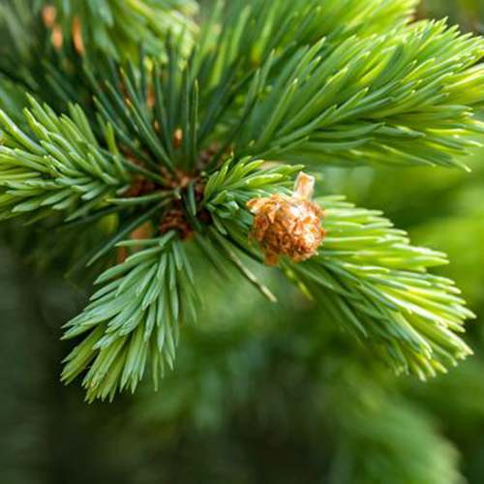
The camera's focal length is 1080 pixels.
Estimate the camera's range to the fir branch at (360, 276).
about 17.6cm
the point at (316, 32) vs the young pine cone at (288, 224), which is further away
the point at (316, 32)
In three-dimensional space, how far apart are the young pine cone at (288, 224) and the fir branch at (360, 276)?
about 2.3cm
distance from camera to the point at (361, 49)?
about 17.6cm
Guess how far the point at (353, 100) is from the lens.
about 17.0cm
